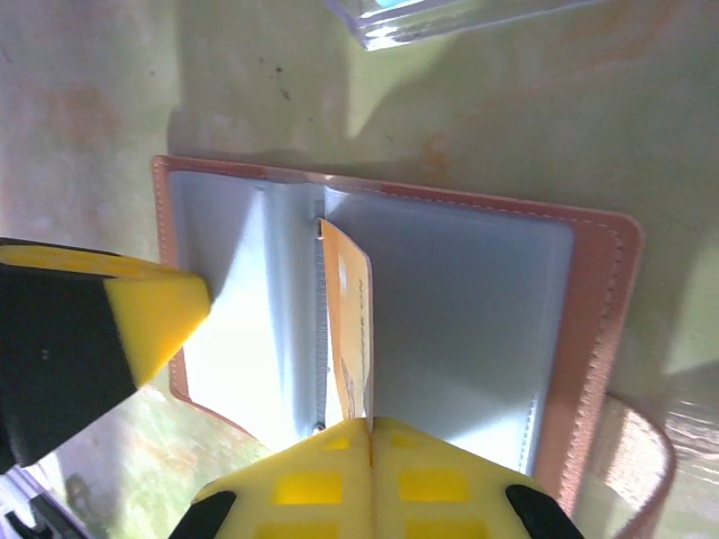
Prompt: how far is it the yellowish-orange credit card at (x=349, y=320) to the card holder at (x=584, y=338)
Tell me briefly.
Response: Close to 5.5 centimeters.

Prompt: how far away is the yellowish-orange credit card at (x=349, y=320) from the camera in this shot
Tell me briefly.
Response: The yellowish-orange credit card at (x=349, y=320) sits about 11.2 centimeters away.

Prompt: Guess how far the card holder at (x=584, y=338) is from the lens. Tell me briefly.
Response: That's 9.6 centimeters.

Prompt: I need to know: is the point at (x=152, y=219) over 40 centimeters from the camera? (Y/N)
Response: N.

Prompt: i need the depth for the point at (x=335, y=130)
Tell me briefly.
Response: Somewhere near 12.0 centimeters.

Prompt: Depth estimate for the point at (x=624, y=111), please. Tell me briefly.
Response: It's about 8.2 centimeters away.

Prompt: Work out how far the point at (x=188, y=154) is from the camera's viewpoint. Tell me briefly.
Response: Approximately 15.9 centimeters.

Prompt: If you measured straight from the point at (x=188, y=154) to the point at (x=624, y=111) with a ruler, what would you get? Tell me briefly.
Response: Just about 13.8 centimeters.

